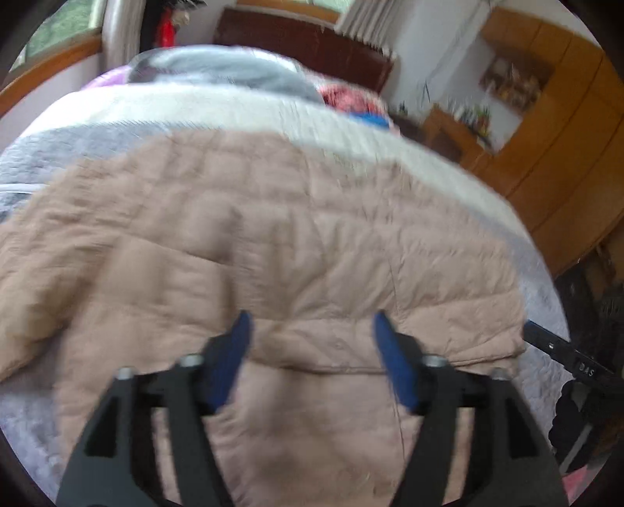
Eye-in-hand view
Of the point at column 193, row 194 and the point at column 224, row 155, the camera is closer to the point at column 193, row 194.
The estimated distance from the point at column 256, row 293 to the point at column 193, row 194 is 108mm.
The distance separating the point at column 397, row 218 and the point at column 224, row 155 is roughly 220mm.
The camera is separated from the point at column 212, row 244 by 172mm.
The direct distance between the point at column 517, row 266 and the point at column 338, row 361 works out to 468mm.
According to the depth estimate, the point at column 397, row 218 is 287mm from the camera.
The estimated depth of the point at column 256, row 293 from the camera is 168mm.
